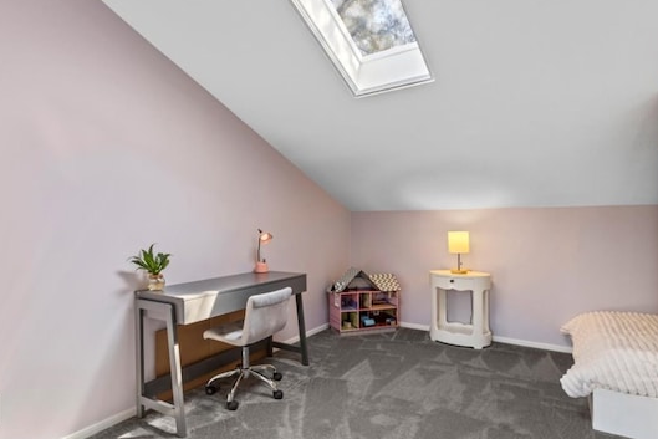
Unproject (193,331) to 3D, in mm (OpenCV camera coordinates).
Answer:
(-958, 789, 2796)

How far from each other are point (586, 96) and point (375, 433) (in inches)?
88.8

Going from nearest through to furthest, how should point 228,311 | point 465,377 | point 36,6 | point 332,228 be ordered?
point 36,6
point 228,311
point 465,377
point 332,228

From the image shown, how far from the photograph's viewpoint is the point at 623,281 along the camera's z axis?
11.5 ft

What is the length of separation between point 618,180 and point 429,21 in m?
2.19

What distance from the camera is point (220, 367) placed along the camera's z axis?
2.97 metres

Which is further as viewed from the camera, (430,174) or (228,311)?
(430,174)

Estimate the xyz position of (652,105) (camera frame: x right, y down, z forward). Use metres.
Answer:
(1.85, -0.66, 2.40)

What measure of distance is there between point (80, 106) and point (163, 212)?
0.79m

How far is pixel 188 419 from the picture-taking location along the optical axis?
2.35 m

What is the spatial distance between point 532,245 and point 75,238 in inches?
146

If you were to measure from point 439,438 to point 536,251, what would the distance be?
2.29 metres

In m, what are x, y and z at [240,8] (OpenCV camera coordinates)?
(-0.46, -1.11, 2.08)

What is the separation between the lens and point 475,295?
3.76 m

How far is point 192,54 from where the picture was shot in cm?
248

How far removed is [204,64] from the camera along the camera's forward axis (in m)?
2.56

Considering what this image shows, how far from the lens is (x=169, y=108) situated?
2656 millimetres

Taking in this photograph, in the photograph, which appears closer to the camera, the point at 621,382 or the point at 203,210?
the point at 621,382

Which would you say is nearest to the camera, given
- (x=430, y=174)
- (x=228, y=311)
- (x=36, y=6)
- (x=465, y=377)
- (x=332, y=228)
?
(x=36, y=6)

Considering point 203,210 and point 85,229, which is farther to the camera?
point 203,210

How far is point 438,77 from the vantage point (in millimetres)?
2430

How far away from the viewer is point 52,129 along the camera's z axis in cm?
200

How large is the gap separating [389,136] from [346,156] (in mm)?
506
